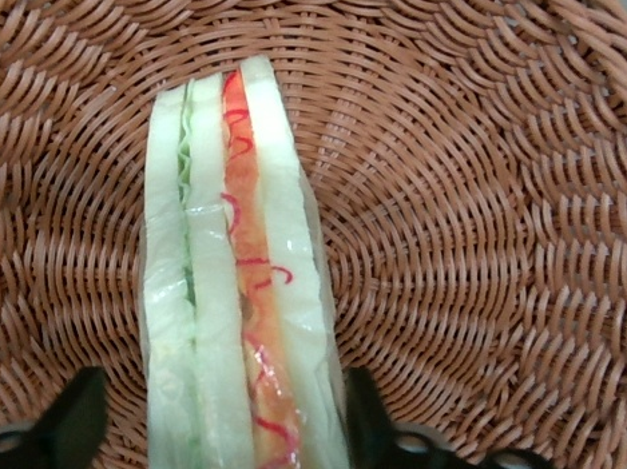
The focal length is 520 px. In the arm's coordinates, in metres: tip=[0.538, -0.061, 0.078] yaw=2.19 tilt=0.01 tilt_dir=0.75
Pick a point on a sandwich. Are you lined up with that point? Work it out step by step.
Sandwich: pixel (237, 294)
Spot straight below the gripper: (228, 385)
Error right in the picture ≈ 0.004 m
Error up in the picture ≈ 0.037 m
Picture right, in the arm's axes = (cos(yaw), sin(yaw)) = (cos(2.19), sin(2.19)) = (-0.580, 0.814)
Picture up, in the arm's axes = (-sin(yaw), cos(yaw)) = (-0.814, -0.580)
Move = error right · picture right + error up · picture up = 0.004 · (-0.580, 0.814) + 0.037 · (-0.814, -0.580) = (-0.032, -0.018) m
New position = tip + move = (0.538, -0.061) + (-0.032, -0.018) = (0.506, -0.079) m
Length of the move = √((-0.032)² + (-0.018)²) = 0.037 m
Lined up (within 0.02 m)? 0.037 ≥ 0.02, so no
